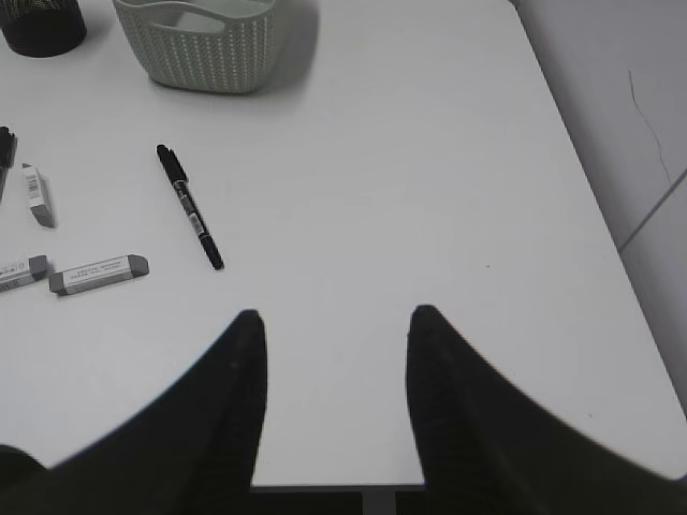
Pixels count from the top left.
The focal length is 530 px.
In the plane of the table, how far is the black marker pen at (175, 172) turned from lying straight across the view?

61 degrees

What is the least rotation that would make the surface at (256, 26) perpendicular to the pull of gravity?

84 degrees

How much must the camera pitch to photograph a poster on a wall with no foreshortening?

55 degrees

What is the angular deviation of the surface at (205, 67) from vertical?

8 degrees

